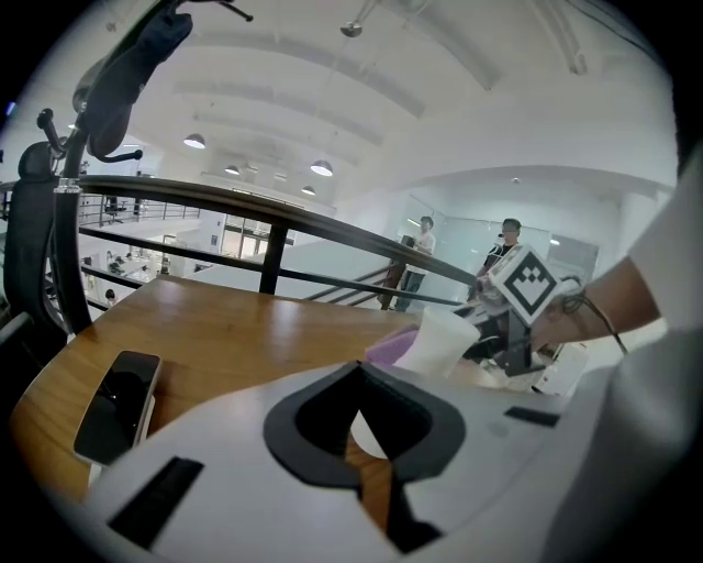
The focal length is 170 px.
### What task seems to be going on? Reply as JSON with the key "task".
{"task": "handling a white object and a purple object at a table with hand-held grippers"}

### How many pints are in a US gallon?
8 pints

### Compare the surface at (348, 287) with the point at (447, 339): which one is closer to the camera?
the point at (447, 339)

### the depth at the surface at (462, 163)?
1.498 m

### Estimate depth: the surface at (359, 328).
0.490 m

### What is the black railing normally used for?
Keeping people from falling

### Find the depth of the surface at (314, 280).
0.674 m

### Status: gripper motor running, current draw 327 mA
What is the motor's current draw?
The motor is drawing 327 mA.

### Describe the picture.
A fisheye view from a gripper shows a wooden table beside a black railing, with an arm at the right, two people standing in the background, and a large white hall with hanging lamps.

